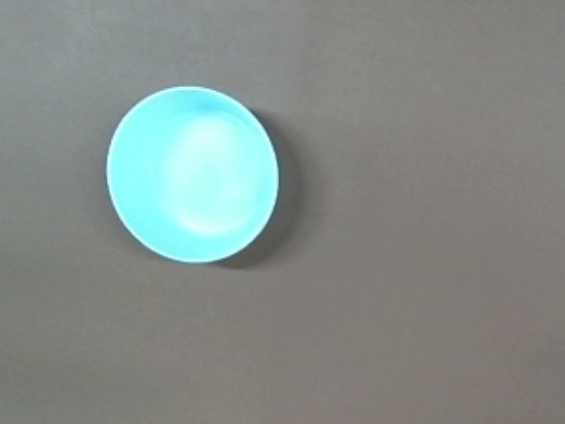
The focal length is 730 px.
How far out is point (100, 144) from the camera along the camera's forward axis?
574 mm

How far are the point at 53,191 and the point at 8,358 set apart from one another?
5.52 inches

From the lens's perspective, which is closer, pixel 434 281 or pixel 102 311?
pixel 434 281

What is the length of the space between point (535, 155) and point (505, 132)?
27 millimetres

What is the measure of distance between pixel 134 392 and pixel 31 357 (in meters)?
0.087

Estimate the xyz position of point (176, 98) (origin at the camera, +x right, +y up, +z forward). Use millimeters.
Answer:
(-70, 76, 525)

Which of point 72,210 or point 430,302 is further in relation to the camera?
point 72,210

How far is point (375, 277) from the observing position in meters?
0.541

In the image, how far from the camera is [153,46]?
1.839 feet

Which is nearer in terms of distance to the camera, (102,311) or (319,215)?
(319,215)

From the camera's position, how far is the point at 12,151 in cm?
58.7

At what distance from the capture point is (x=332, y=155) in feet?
1.776

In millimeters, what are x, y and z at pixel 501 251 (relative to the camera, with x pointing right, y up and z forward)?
(161, -28, 522)

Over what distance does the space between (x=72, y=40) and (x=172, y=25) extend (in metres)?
0.075

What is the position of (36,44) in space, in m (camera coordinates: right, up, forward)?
(-0.176, 0.120, 0.577)

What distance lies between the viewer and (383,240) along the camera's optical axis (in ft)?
1.766

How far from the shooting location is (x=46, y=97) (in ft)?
1.898

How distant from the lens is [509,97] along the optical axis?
0.514 metres

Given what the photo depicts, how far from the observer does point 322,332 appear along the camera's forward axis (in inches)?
21.73

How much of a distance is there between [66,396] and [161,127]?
23.0 cm

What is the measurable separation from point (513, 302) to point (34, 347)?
1.228 feet
